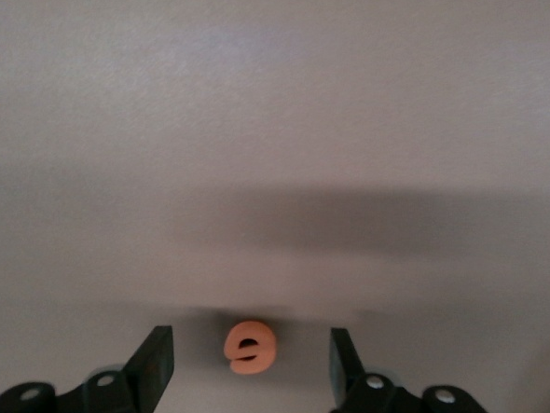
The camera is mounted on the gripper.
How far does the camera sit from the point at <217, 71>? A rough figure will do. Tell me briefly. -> The distance from the camera to the point at <217, 71> is 16 centimeters.
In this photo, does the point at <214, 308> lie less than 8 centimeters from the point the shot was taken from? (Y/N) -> N
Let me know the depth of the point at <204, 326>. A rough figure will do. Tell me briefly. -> The point at <204, 326> lies at roughly 18 centimeters from the camera.
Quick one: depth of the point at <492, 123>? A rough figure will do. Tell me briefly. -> The point at <492, 123> has a depth from the camera of 16 centimeters.
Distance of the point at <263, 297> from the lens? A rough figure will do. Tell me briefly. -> The distance between the lens and the point at <263, 297> is 18 centimeters.
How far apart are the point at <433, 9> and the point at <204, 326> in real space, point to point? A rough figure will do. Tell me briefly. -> The distance from the point at <433, 9> to the point at <204, 326> is 18 centimeters.
